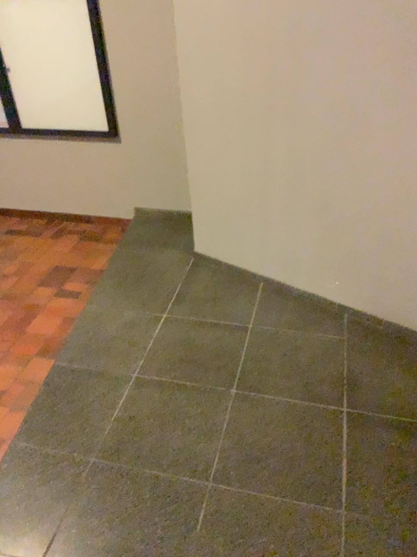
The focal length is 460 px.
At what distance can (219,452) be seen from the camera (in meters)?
2.21

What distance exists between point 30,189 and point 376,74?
347 centimetres

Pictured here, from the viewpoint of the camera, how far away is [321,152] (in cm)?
259

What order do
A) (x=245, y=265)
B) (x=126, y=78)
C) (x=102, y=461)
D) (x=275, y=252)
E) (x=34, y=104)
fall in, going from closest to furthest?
1. (x=102, y=461)
2. (x=275, y=252)
3. (x=245, y=265)
4. (x=126, y=78)
5. (x=34, y=104)

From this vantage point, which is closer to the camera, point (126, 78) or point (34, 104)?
point (126, 78)

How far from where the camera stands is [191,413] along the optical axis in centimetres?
241

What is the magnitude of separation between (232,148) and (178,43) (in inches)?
27.4

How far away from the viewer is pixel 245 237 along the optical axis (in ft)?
10.7

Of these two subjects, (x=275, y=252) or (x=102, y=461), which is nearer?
(x=102, y=461)

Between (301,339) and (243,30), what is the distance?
1.79 m

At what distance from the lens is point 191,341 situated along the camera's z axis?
9.41 feet

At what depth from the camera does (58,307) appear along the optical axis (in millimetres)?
3465

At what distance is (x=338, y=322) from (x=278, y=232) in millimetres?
692

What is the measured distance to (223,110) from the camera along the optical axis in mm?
2848

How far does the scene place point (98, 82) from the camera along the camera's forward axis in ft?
12.2

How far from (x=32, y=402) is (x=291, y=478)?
1.43 meters

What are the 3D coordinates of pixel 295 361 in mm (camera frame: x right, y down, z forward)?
(508, 513, 2686)

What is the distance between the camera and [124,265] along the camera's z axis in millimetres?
3611

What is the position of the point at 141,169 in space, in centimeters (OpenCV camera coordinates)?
(-59, -91, 410)

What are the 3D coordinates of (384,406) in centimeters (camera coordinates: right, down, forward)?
(91, 69, 238)

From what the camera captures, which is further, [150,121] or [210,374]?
[150,121]

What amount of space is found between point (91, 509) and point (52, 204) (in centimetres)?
327

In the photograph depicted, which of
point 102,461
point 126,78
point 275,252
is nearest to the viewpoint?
point 102,461
